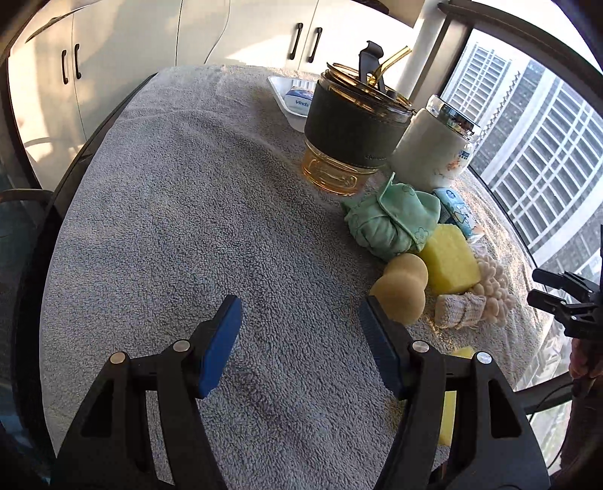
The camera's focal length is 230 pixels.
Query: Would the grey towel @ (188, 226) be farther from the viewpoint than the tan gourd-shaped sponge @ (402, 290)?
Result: yep
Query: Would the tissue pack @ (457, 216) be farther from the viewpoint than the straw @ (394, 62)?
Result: yep
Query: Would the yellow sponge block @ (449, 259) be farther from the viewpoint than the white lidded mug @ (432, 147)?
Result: nope
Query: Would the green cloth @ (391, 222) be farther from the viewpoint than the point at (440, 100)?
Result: nope
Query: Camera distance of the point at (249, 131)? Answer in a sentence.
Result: The camera is separated from the point at (249, 131) by 256 millimeters.
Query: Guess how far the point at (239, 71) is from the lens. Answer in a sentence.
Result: The distance from the camera to the point at (239, 71) is 427 millimeters.
